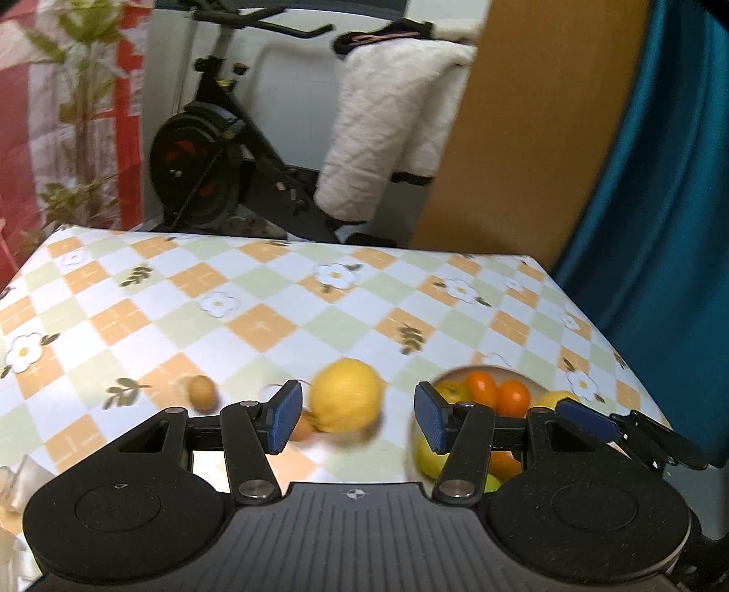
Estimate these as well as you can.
The distance from the camera to the brown kumquat seen at <202, 392> is 24.2 centimeters.
Measured from the camera, the plate seen at <501, 370> is 32.2 centimeters away.
Taking depth into account, the point at <563, 555> and the plate seen at <501, 370> are 30.8 centimeters apart.
From where the picture was taken, the point at <467, 213> is about 64.9 centimeters away.
Between the lemon seen at <347, 394> and the checked counter seen at <254, 292>, the one closer to the camera is the lemon.
The point at <378, 453> is at a depth of 25.9 centimeters.
The point at <563, 555> and the point at <541, 44> differ in depth, and the closer of them is the point at <563, 555>.
Of the point at <141, 347> and the point at <396, 344>, the lower depth value goes to the point at <141, 347>.
